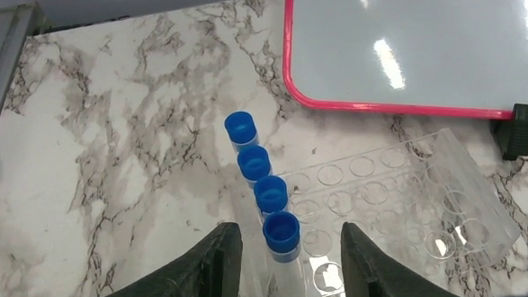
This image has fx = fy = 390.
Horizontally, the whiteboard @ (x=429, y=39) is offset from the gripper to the right.
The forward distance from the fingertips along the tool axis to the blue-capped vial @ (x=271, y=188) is 1.4 cm.
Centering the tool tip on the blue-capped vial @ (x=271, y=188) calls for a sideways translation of 0.7 cm to the left.
